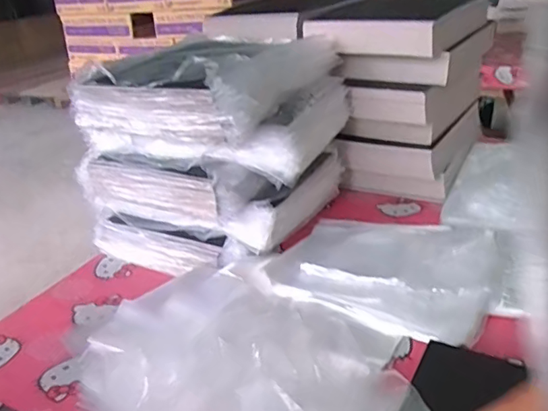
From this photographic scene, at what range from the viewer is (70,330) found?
781mm

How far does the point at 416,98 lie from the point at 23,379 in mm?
800

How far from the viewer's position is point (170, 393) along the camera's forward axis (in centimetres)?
55.8

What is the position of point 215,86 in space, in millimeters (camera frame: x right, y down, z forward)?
(-80, -162, 717)

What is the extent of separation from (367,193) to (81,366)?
2.165ft

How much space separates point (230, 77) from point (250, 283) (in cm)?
31.5

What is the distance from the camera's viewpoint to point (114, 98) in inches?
31.65

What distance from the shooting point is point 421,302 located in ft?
2.547

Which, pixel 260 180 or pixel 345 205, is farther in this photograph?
pixel 345 205

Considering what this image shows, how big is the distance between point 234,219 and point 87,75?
1.096 feet

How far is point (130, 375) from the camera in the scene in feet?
2.020

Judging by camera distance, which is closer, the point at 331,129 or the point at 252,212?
the point at 252,212

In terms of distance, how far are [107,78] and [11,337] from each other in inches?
16.73

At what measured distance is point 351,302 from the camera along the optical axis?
788 mm

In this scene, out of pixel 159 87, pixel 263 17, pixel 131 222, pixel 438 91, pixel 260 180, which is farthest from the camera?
pixel 263 17

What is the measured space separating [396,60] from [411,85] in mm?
57

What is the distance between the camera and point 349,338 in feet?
2.215

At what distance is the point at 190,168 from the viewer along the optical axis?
0.828 m

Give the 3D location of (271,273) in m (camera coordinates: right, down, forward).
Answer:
(-0.005, 0.112, 0.863)

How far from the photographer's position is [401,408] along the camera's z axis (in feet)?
1.884

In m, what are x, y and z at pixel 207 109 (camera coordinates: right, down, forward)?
(-0.093, -0.135, 0.736)

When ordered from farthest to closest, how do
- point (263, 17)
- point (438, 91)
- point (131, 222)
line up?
point (263, 17), point (438, 91), point (131, 222)
